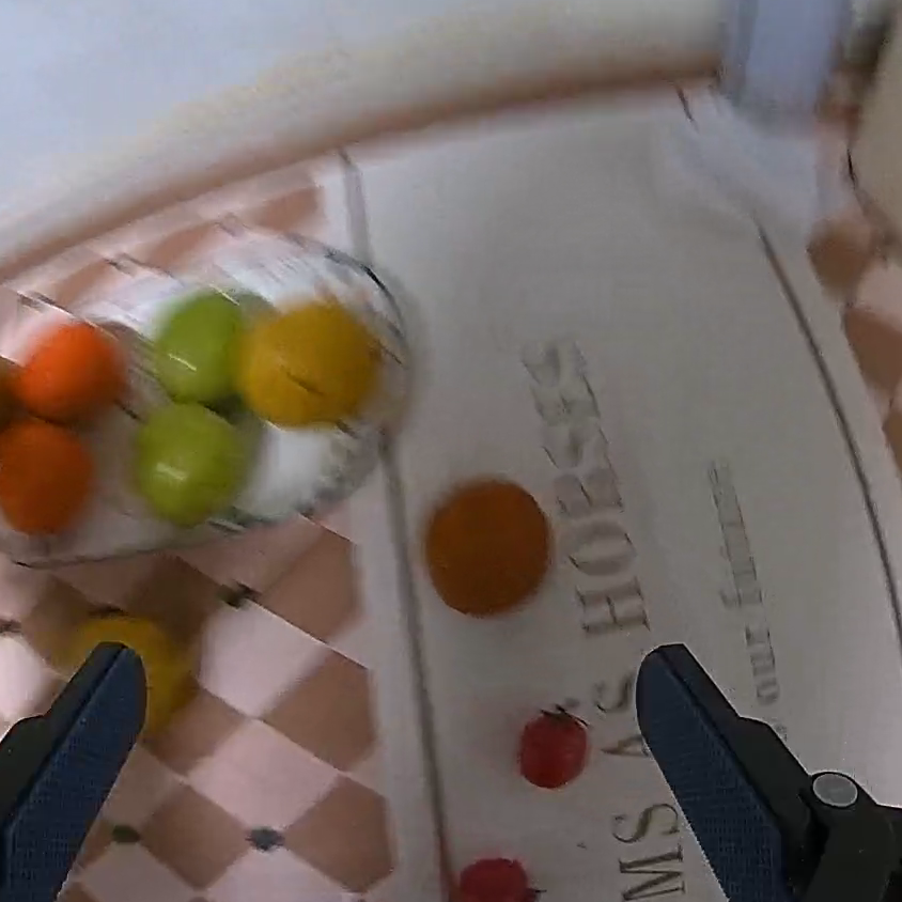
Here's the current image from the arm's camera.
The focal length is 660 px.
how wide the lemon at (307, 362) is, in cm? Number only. 6.3
